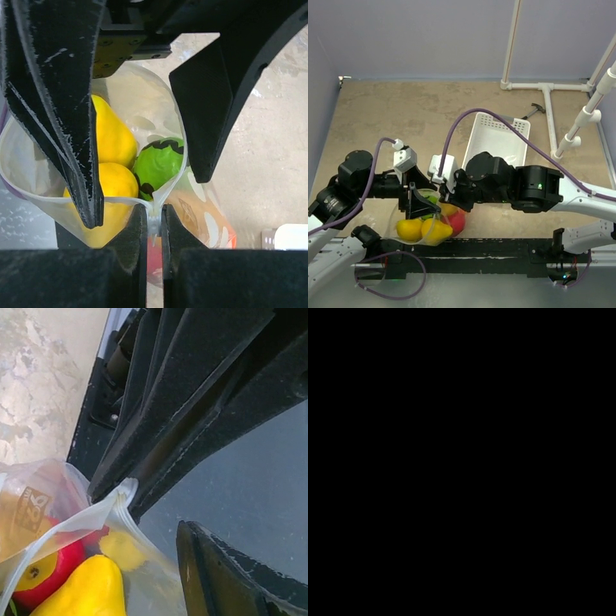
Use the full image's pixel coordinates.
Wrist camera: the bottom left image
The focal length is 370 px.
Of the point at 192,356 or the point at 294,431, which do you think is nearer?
the point at 192,356

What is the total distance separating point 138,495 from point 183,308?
0.065m

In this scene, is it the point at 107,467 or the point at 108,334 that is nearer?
the point at 107,467

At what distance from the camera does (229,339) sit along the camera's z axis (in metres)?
0.094

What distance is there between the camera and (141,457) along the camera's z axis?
12.1 cm

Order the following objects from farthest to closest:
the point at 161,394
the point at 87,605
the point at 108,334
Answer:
the point at 108,334 > the point at 87,605 > the point at 161,394

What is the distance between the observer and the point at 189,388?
0.105 meters

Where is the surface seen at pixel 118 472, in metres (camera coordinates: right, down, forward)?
(-0.012, 0.004, 0.125)

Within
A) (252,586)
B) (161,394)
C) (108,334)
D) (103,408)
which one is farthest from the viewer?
(108,334)

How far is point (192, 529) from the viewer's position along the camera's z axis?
0.449 feet

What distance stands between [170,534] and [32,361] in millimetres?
312

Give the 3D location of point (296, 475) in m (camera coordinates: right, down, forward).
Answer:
(0.257, 0.026, 0.708)

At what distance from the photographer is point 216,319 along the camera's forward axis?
9.1 cm

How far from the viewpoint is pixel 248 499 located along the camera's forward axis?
2.006 ft

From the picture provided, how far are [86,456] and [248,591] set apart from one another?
0.426 m

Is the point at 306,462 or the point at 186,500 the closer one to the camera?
the point at 186,500

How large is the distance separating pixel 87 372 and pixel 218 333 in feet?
1.646

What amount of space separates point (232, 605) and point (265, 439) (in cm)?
65.4

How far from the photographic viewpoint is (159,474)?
123mm

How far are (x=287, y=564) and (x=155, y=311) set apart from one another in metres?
0.537

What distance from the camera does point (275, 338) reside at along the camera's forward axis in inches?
3.71

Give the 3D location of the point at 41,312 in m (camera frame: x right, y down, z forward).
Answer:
(-0.181, -0.238, 0.576)

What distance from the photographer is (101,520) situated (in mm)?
135
